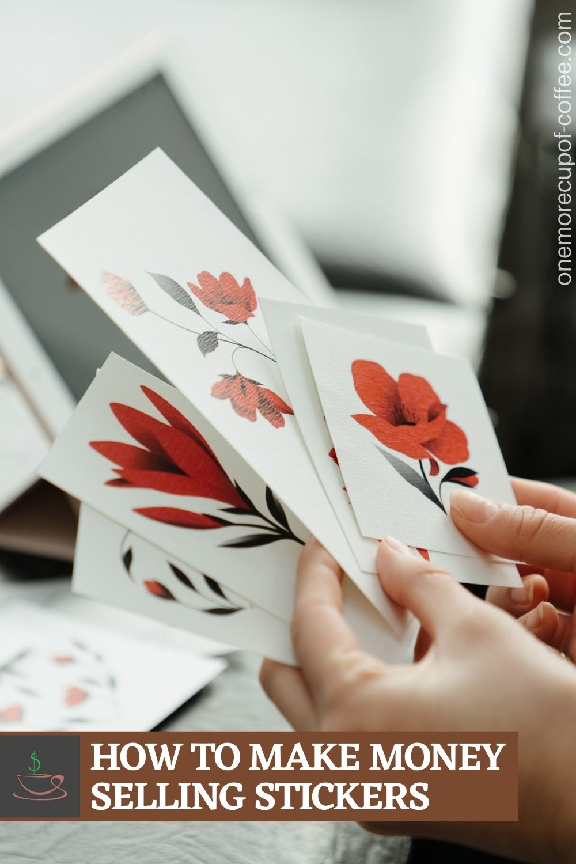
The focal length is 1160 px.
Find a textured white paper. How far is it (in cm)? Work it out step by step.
Location: (181, 333)
Edge pixels: (112, 185), (398, 631)
Size in the image = √((398 - 112)² + (631 - 185)²) = 530 px
True size ≈ 20.0 cm
Distance = focal length · true size / size in the image = 1160 · 20.0 / 530 = 43.8 cm
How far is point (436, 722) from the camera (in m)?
0.358
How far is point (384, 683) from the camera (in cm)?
36.6
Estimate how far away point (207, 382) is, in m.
0.422
